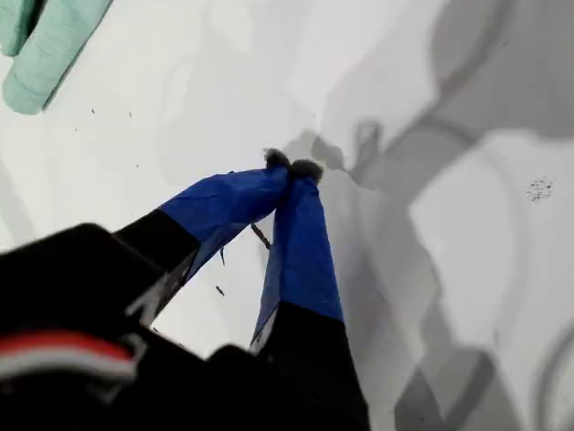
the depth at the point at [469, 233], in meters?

0.121 m

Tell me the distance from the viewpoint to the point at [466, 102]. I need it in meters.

0.116 m

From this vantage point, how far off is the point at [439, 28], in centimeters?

11.7 cm

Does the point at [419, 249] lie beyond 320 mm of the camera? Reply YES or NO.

NO

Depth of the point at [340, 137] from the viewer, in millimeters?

139 mm

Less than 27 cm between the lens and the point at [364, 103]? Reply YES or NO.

YES

